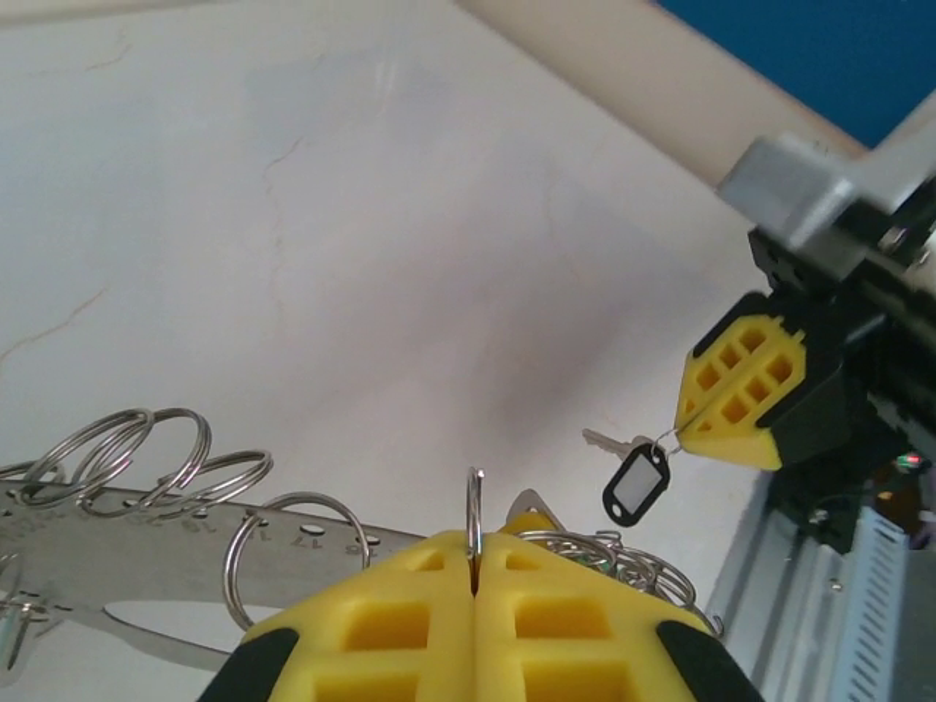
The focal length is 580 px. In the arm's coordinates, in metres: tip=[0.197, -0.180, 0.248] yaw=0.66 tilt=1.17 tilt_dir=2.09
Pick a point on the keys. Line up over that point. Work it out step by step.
Keys: pixel (639, 484)
Spot straight below the gripper: below the image
Error right in the image ~ 0.115 m
Error up in the image ~ 0.086 m
Image right, in the arm's axes = (cos(yaw), sin(yaw)) = (cos(0.66), sin(0.66)) = (0.790, 0.613)
Image up, in the arm's axes = (-sin(yaw), cos(yaw)) = (-0.613, 0.790)
Move = error right * image right + error up * image up = 0.115 * (0.790, 0.613) + 0.086 * (-0.613, 0.790) = (0.038, 0.138) m
Target = tip + move = (0.197, -0.180) + (0.038, 0.138) = (0.235, -0.042) m
Length of the move = sqrt(0.038**2 + 0.138**2) = 0.143 m
Lined up before moving (within 0.02 m)? 0.143 >= 0.02, so no
